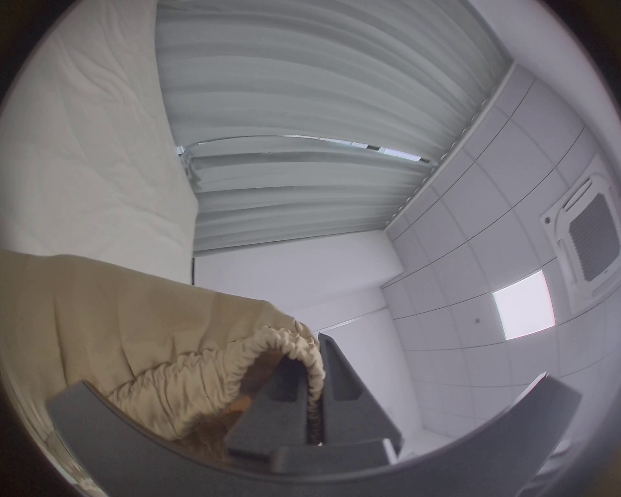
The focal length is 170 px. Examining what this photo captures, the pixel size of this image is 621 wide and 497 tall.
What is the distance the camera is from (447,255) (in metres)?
1.726

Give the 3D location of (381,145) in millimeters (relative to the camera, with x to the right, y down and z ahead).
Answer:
(624, -898, 1256)

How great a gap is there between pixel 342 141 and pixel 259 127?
0.634 m

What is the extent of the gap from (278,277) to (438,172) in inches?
93.31

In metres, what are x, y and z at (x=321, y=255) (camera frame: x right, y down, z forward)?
(0.161, 0.096, 2.306)

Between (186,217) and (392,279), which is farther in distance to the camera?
(392,279)

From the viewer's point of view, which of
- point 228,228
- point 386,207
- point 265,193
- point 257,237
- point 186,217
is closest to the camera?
point 186,217

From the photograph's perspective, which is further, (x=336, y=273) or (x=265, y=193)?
(x=336, y=273)

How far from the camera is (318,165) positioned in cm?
128.0

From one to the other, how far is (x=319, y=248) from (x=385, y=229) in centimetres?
128.9

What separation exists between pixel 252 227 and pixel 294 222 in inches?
18.36

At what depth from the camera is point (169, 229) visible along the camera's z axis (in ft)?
2.456

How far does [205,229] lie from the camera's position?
1.534 m

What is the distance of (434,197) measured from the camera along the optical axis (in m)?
1.773

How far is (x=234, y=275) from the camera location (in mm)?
1920

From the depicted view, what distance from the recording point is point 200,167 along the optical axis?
1004mm

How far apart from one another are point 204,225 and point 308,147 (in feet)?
3.920

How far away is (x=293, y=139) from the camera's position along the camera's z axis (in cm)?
105.6

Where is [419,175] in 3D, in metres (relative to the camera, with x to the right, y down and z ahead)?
(1.308, -0.878, 1.705)

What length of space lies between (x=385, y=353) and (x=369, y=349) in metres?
0.329

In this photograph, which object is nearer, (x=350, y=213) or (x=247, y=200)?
(x=247, y=200)

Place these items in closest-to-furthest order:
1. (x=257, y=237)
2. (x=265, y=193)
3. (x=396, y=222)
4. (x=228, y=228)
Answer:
(x=265, y=193)
(x=228, y=228)
(x=257, y=237)
(x=396, y=222)

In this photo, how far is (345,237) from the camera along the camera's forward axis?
249.9 centimetres
